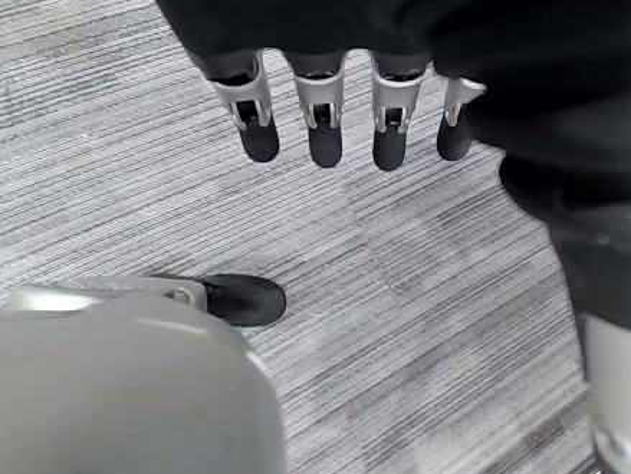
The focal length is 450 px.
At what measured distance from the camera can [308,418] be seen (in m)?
0.620

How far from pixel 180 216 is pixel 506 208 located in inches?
19.45

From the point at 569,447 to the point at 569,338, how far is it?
17.2 cm

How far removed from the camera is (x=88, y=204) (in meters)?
0.597

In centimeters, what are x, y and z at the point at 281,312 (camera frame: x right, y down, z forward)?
(-4.3, 10.1, 62.0)

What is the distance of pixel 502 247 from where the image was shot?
692mm

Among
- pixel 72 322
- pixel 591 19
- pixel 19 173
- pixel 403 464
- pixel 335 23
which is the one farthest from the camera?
pixel 403 464

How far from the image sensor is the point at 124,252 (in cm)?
59.9

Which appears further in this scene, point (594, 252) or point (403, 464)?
point (403, 464)

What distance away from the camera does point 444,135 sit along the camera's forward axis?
174mm

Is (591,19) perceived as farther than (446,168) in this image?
No

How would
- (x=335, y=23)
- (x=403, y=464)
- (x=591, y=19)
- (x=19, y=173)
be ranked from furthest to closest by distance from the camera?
(x=403, y=464)
(x=19, y=173)
(x=335, y=23)
(x=591, y=19)

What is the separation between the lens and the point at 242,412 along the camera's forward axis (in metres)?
0.183

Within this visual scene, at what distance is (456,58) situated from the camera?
0.207ft

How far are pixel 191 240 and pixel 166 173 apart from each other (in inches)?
3.70

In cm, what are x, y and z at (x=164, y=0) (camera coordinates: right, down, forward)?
(-2.8, -4.5, 8.8)

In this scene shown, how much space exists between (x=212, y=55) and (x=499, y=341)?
68.6 centimetres

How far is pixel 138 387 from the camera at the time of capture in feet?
0.570

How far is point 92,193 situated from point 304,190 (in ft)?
0.853

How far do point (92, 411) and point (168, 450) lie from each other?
2.9cm

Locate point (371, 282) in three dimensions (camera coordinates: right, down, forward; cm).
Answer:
(8.4, 6.6, 64.9)

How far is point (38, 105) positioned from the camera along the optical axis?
0.595 m

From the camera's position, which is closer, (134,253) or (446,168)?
(134,253)
